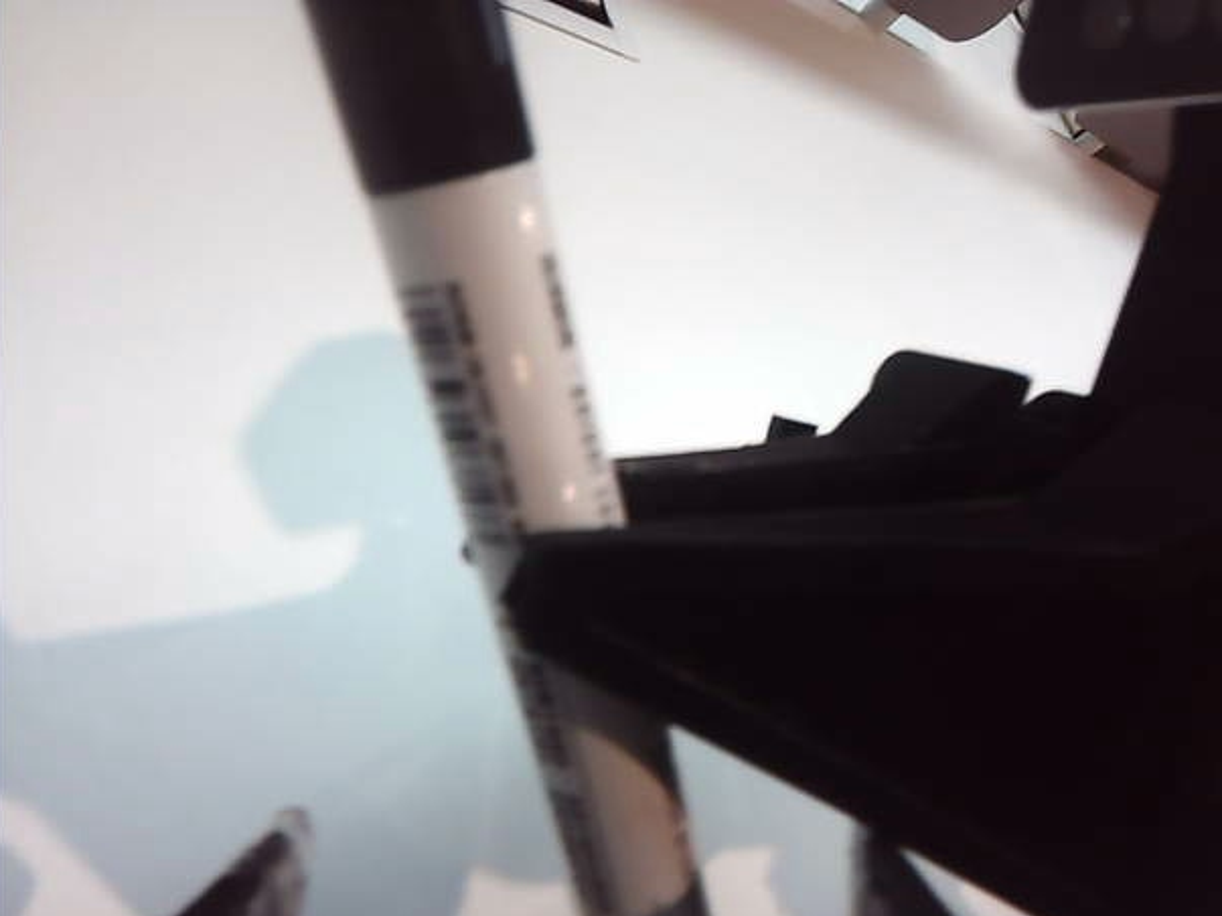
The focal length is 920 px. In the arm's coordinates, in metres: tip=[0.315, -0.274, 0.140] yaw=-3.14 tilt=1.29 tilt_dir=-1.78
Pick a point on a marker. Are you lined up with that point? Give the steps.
Marker: pixel (422, 69)
Going straight down, the gripper lands at: (567, 857)
Error right in the image ≈ -0.046 m
Error up in the image ≈ 0.030 m
Image right, in the arm's axes = (cos(yaw), sin(yaw)) = (cos(-3.14), sin(-3.14)) = (-1.000, -0.002)
Image up, in the arm's axes = (-sin(yaw), cos(yaw)) = (0.002, -1.000)
Move = error right × image right + error up × image up = -0.046 × (-1.000, -0.002) + 0.030 × (0.002, -1.000) = (0.046, -0.030) m
Goal = tip + move = (0.315, -0.274) + (0.046, -0.030) = (0.361, -0.304) m
Length of the move = √(0.046² + (-0.030)²) = 0.055 m
Lined up (within 0.02 m)? 0.055 ≥ 0.02, so no
